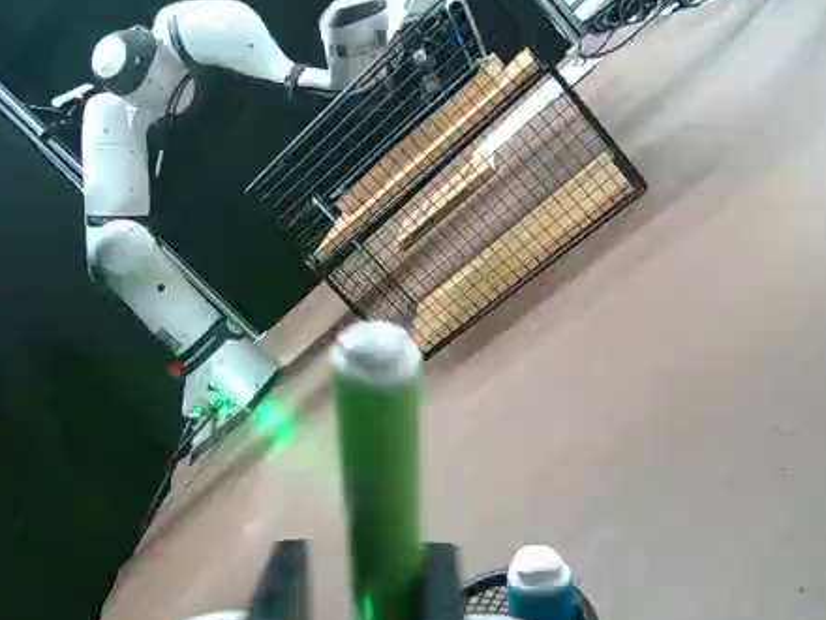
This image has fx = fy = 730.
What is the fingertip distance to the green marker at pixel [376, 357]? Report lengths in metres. 0.057m
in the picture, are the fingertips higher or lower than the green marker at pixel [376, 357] lower
